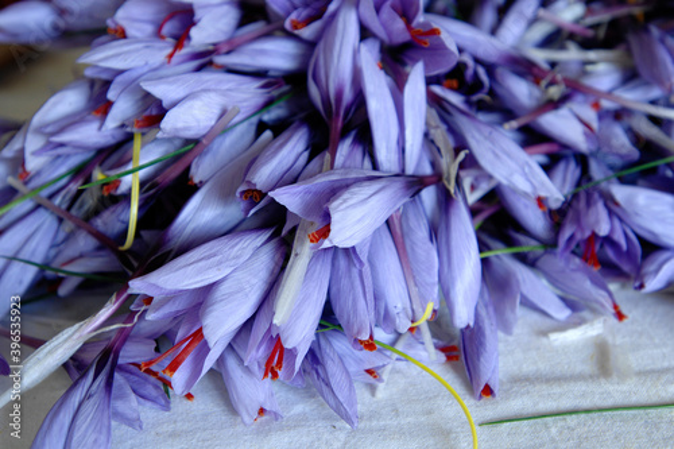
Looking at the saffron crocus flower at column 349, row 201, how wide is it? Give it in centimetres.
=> Roughly 1.9 centimetres
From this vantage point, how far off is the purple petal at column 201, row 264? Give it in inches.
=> Roughly 8.9 inches
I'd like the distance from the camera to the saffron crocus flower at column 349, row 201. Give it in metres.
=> Roughly 0.222 metres
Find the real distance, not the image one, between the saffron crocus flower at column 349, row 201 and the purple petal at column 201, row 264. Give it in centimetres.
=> Roughly 4.0 centimetres
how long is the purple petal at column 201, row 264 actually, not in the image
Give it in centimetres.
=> Roughly 3.8 centimetres
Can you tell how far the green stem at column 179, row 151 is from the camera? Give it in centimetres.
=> Roughly 25.6 centimetres
